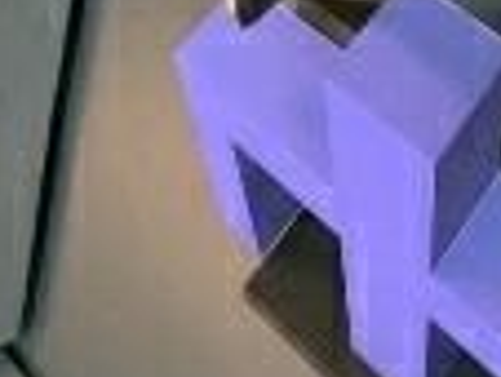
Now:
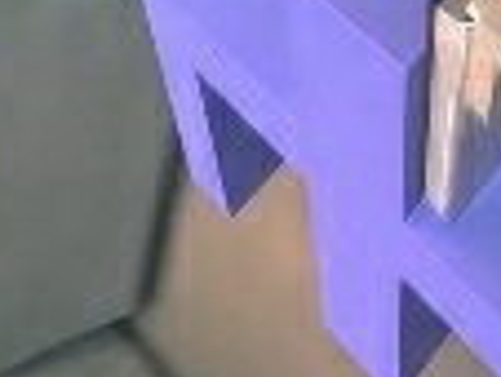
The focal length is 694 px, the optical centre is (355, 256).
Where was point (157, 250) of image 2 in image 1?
[38, 272]
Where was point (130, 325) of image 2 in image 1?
[15, 352]
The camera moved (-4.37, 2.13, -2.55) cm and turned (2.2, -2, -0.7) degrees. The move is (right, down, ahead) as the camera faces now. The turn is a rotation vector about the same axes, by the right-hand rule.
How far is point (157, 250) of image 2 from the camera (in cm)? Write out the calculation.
In image 1: (38, 272)
Lens distortion: small
With the camera's turn undone = (38, 272) rotated by (-2.2, 2, 0.7) degrees = (66, 295)
Disparity in x = 66 - 157 = -91 px
Pixels from centre = 66 - 355 = -289 px
Depth = (focal length · move right - pixels from centre · move ahead) / disparity = (694 · (-4.37) - (-289) · (-2.55)) / (-91) = (-3032.78 - 736.95) / (-91) = -3769.73 / (-91) = 41.4 cm
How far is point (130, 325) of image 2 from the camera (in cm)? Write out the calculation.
In image 1: (15, 352)
Lens distortion: small, but non-square pixels can throw off triangulation
Depth ≈ 42.8 cm
